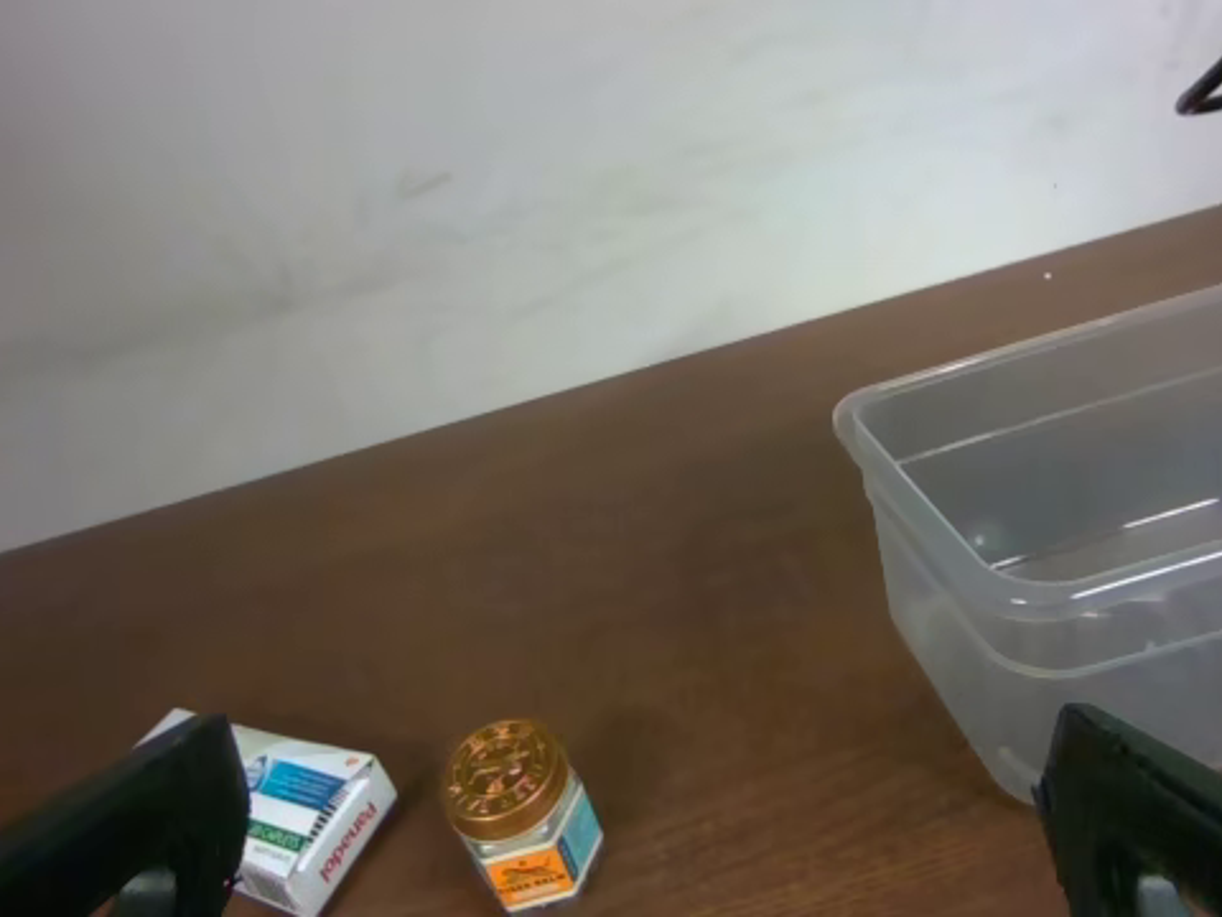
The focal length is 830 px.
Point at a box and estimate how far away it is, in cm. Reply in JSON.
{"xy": [319, 785], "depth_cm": 30.2}
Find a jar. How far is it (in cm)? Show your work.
Pixel: (515, 793)
Opposite edges: (467, 844), (579, 784)
Span in the image = √((579 - 467)² + (844 - 784)²) = 127 px
Physical span ≈ 3.8 cm
Distance = focal length × physical span / span in the image = 830 × 3.8 / 127 = 24.8 cm
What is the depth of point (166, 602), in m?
0.499
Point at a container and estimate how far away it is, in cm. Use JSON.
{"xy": [1167, 485], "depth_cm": 34.8}
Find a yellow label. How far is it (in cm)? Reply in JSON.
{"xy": [533, 877], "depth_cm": 26.2}
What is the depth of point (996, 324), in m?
0.563
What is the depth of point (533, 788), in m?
0.253
